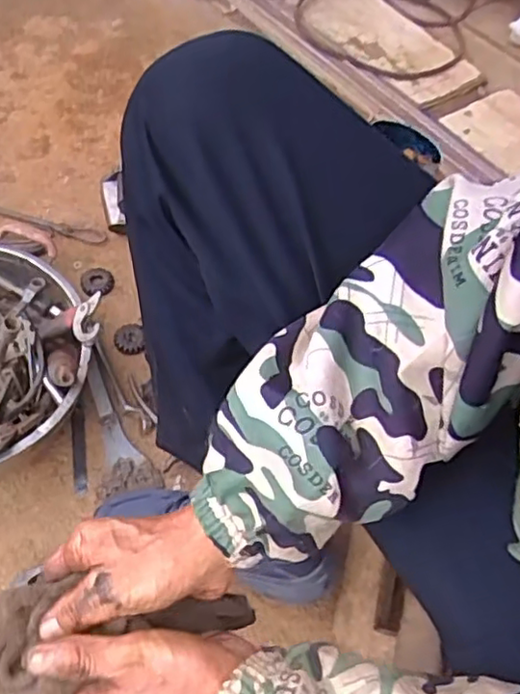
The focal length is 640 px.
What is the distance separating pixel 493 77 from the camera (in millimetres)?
1377

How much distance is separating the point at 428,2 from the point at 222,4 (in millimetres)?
455

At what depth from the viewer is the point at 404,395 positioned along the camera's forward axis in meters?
0.38

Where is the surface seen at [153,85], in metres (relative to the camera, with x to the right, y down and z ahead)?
(-0.069, -0.164, 0.401)

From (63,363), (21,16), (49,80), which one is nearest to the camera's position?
(63,363)

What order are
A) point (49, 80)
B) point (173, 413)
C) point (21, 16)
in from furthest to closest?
1. point (21, 16)
2. point (49, 80)
3. point (173, 413)

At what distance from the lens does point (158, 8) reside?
4.712ft

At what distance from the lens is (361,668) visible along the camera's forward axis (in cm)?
36.4

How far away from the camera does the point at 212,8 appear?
1481mm

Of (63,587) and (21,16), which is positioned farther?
(21,16)

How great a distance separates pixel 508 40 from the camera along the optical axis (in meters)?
1.43

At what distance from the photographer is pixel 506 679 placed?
0.38m

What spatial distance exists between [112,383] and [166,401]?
0.27m

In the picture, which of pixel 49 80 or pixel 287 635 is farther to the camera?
pixel 49 80

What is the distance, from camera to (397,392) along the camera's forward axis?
1.242ft

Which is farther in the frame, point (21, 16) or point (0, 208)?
point (21, 16)

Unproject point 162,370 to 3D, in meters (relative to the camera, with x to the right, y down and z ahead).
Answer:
(-0.093, 0.022, 0.590)

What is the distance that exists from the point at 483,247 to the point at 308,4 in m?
1.36

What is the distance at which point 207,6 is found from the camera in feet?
4.86

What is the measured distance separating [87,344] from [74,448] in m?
0.16

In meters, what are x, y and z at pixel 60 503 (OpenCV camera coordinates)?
(-0.249, 0.194, 0.759)

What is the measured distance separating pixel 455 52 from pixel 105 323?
96.2cm

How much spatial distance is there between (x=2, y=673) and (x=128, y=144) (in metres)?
0.35
